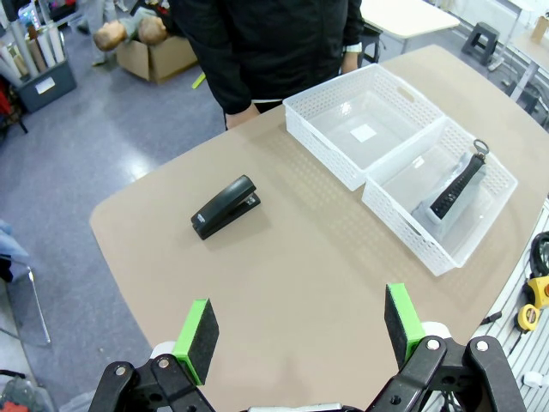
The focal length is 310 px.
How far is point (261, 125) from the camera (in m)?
0.632
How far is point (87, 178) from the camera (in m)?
1.655
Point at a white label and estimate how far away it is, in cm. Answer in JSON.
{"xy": [363, 132], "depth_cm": 63.5}
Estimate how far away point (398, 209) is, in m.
0.457
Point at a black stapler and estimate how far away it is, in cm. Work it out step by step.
Location: (237, 199)
Edges: (194, 227), (255, 187)
Size in pixels = sqrt((255 - 194)^2 + (227 - 187)^2) = 73 px
True size: about 11.4 cm
Distance from the camera = focal length * true size / size in pixels = 310 * 11.4 / 73 = 48.4 cm
